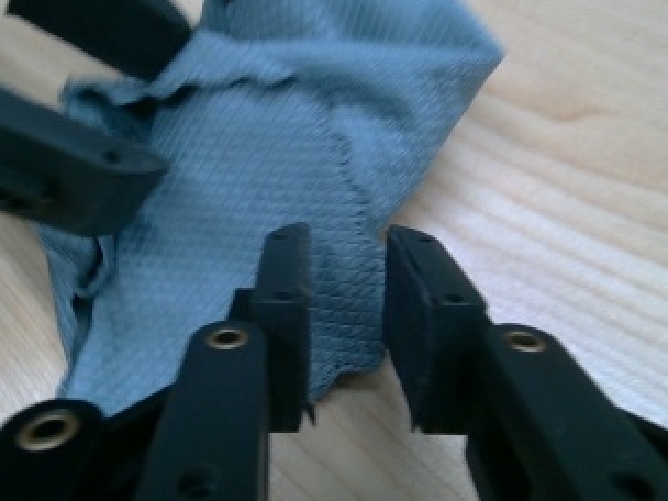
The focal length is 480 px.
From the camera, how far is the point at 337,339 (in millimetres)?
97

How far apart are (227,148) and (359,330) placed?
1.87 inches

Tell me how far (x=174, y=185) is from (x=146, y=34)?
0.156ft

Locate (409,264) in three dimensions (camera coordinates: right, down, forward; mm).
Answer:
(13, 2, 83)

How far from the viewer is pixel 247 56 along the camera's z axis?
0.340 ft

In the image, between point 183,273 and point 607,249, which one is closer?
point 183,273

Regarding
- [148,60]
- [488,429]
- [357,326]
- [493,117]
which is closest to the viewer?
[488,429]

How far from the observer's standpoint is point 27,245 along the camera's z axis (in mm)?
131

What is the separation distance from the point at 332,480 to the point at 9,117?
9.5cm

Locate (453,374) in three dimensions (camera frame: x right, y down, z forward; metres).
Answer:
(0.018, 0.019, 0.072)

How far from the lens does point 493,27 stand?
170 mm

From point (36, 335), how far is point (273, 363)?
8.3cm

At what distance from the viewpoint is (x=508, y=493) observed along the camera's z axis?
0.059 m

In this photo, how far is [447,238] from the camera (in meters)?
0.131

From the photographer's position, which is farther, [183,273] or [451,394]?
[183,273]

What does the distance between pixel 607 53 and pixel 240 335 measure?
0.532ft

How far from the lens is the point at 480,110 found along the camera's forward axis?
0.499 ft

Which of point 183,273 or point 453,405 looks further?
point 183,273

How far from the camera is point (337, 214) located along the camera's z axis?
0.324ft

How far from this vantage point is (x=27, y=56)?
0.548ft

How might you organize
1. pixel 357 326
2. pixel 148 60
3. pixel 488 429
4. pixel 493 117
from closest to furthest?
pixel 488 429 < pixel 357 326 < pixel 148 60 < pixel 493 117

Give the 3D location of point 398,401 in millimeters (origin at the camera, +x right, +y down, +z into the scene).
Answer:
(15, 35, 112)
